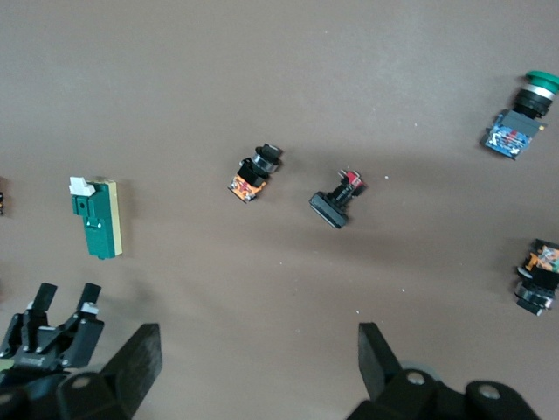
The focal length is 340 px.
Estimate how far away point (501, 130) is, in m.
0.334
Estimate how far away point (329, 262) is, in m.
0.450
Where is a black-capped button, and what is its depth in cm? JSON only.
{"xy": [334, 202], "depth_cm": 40.6}
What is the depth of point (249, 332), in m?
0.519
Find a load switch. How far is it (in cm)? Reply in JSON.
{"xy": [99, 219], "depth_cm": 51.1}
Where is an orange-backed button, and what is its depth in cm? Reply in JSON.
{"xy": [253, 171], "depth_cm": 42.4}
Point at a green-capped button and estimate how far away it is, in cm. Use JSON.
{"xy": [519, 119], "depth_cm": 32.7}
